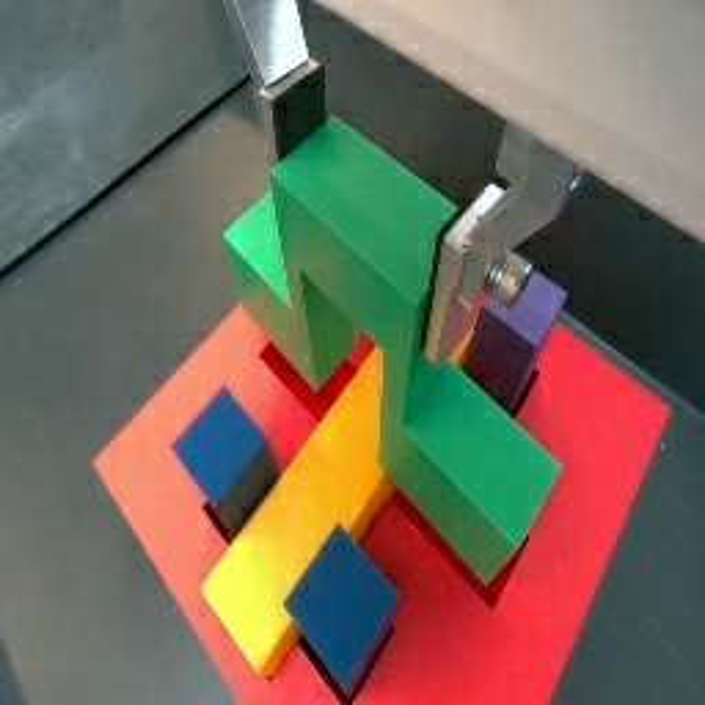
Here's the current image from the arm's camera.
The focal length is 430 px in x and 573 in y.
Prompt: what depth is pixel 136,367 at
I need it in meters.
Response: 0.33 meters from the camera.

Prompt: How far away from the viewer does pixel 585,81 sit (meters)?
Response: It's roughly 0.06 meters from the lens.

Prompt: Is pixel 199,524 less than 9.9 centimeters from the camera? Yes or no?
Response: No

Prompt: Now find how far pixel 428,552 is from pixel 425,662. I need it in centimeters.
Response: Best guess: 4 centimeters.

